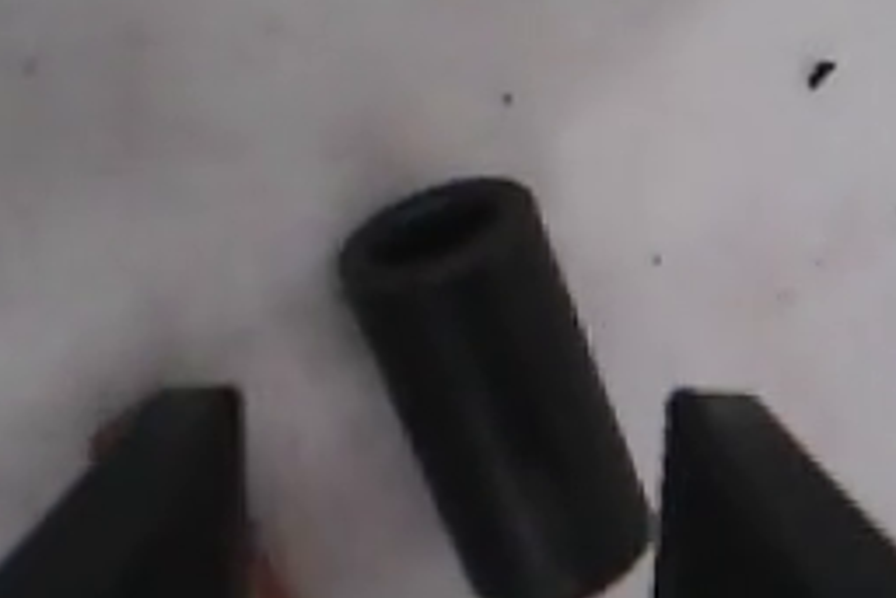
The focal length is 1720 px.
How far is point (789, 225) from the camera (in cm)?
17.2
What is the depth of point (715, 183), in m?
0.167
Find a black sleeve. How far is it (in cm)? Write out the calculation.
Pixel: (498, 389)
Endpoints: (404, 433), (594, 362)
Apparent size = √((594 − 404)² + (433 − 362)²) = 203 px
Physical size ≈ 1.7 cm
Distance = focal length × physical size / apparent size = 1720 × 1.7 / 203 = 14.4 cm
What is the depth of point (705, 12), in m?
0.164
